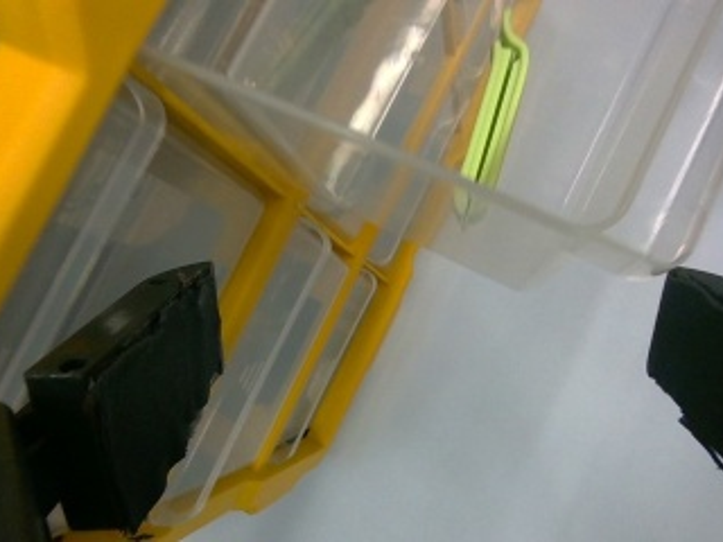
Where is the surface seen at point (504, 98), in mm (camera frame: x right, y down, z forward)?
(43, -51, 143)

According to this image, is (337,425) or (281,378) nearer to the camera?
(281,378)

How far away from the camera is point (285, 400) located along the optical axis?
25.0 cm

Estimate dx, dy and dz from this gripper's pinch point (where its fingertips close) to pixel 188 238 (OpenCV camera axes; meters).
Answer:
(-0.063, -0.016, 0.024)

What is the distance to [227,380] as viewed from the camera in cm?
17.4

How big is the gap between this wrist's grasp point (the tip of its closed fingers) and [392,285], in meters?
0.23

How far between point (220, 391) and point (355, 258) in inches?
4.14

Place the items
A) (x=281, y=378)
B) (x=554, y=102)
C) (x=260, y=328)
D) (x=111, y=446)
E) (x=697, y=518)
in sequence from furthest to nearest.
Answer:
(x=554, y=102)
(x=697, y=518)
(x=281, y=378)
(x=260, y=328)
(x=111, y=446)

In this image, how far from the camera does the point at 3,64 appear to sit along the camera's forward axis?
0.08 meters

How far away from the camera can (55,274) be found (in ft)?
0.29

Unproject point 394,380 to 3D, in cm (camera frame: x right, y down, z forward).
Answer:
(2.5, 8.0, 35.9)

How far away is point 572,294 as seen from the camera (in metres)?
0.34

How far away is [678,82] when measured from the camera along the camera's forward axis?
347 millimetres

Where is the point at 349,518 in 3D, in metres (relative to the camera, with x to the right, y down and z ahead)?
(-0.008, 0.177, 0.350)

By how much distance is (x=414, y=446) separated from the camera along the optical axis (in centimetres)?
34.8

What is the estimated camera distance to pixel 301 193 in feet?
0.55

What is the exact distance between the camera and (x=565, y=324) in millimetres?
339

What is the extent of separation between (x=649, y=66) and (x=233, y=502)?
39.9 cm

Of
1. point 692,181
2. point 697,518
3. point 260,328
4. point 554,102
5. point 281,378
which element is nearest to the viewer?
point 260,328

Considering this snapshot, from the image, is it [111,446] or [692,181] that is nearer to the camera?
[111,446]

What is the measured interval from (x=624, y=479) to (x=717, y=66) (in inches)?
11.97

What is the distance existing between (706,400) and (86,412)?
93 mm

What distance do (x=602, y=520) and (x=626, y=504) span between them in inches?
0.77

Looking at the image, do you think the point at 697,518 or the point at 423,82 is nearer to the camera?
the point at 423,82

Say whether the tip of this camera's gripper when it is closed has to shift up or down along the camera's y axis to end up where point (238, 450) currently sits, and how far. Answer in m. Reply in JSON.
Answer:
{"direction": "down", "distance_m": 0.072}

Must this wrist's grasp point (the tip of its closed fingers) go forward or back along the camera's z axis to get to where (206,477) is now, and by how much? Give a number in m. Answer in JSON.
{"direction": "forward", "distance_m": 0.067}

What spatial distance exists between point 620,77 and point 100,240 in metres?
0.39
